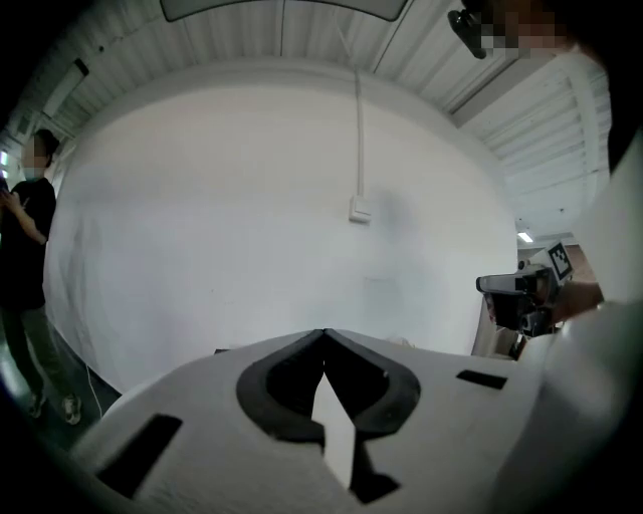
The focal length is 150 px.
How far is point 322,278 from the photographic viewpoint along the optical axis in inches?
21.68

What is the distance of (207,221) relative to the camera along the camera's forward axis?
49.3cm

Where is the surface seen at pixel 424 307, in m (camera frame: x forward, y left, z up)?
(0.635, -0.496, -0.255)

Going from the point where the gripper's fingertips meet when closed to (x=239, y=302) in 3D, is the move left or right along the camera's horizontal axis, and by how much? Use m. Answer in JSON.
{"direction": "left", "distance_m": 0.307}

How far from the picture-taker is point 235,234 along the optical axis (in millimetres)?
510

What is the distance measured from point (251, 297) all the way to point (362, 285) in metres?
0.416

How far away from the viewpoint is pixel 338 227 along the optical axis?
57.4 centimetres

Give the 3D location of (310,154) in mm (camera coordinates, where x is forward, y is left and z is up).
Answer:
(575, 49, 433)

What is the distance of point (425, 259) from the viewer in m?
0.650

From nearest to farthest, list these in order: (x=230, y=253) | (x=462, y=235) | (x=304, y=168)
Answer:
(x=230, y=253) → (x=304, y=168) → (x=462, y=235)

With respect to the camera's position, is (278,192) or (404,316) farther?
(404,316)

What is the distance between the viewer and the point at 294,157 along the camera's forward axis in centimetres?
56.3

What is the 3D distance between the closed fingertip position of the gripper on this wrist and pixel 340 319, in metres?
0.485

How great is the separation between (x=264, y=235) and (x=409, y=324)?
73.0 cm

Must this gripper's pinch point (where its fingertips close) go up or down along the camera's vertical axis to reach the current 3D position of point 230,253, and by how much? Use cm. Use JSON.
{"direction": "up", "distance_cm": 6.1}

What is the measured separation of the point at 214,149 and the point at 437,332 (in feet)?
4.660

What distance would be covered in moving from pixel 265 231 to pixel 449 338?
1123 millimetres

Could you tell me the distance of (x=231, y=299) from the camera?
1.615 ft

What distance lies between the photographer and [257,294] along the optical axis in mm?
509

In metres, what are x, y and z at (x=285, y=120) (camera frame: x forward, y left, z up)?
(0.566, 0.172, 0.636)

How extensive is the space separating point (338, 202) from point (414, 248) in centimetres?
40.9

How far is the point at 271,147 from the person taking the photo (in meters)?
0.549

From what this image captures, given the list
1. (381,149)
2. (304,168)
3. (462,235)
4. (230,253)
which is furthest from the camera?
(462,235)

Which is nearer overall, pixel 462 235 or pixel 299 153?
pixel 299 153

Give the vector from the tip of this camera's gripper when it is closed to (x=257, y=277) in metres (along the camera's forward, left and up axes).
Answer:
(0.404, 0.238, -0.026)

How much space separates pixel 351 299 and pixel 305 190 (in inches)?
18.09

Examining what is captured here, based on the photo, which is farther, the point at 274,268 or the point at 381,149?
the point at 381,149
